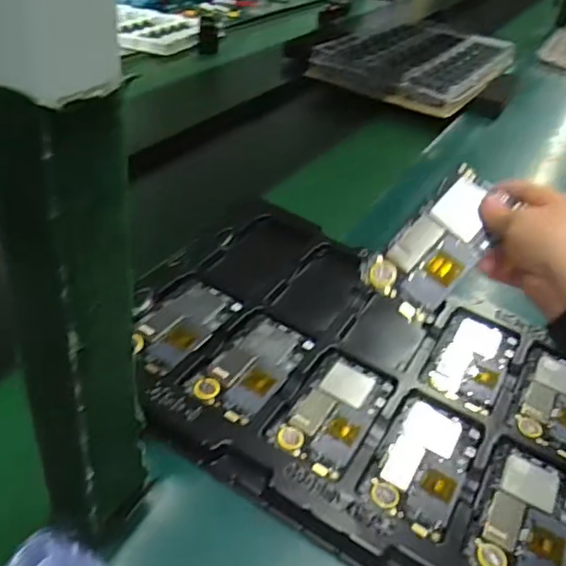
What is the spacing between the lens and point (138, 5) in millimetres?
1621

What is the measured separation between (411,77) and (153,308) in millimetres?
753

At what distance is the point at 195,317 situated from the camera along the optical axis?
0.551 m

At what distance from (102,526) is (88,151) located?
0.254m

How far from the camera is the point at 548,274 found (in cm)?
35.6

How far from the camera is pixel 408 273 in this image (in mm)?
445

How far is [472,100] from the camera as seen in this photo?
1.140m

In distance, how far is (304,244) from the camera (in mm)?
667

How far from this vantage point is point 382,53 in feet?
3.892

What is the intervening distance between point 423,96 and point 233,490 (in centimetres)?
83.5

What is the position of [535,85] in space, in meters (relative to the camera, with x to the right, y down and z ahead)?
(0.615, -0.482, 1.395)

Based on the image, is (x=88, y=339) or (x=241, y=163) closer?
(x=88, y=339)

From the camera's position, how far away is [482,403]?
52.0 centimetres

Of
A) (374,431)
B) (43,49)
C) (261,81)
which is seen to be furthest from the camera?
(261,81)

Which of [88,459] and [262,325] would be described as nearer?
[88,459]

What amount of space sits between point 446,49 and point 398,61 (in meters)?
0.181

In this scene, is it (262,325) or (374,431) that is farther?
(262,325)

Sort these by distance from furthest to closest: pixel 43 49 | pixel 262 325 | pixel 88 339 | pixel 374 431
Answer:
1. pixel 262 325
2. pixel 374 431
3. pixel 88 339
4. pixel 43 49

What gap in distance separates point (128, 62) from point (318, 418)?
1.009 m

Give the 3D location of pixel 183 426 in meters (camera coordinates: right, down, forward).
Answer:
(-0.078, 0.113, 0.451)

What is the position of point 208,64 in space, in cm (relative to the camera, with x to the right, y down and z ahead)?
(-16.9, -49.8, 130.0)

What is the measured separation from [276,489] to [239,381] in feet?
0.355

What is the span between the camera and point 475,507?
0.442 m
